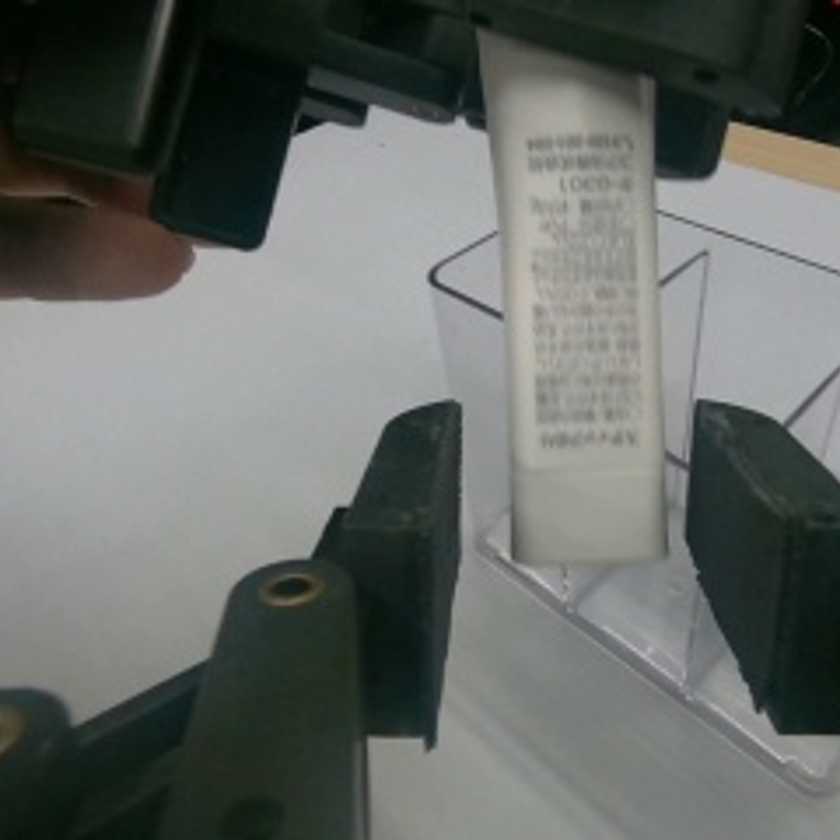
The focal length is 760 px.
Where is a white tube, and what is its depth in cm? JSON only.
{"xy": [568, 110], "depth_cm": 7.7}
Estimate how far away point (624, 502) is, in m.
0.081
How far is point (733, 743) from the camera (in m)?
0.194
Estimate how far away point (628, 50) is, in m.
0.070
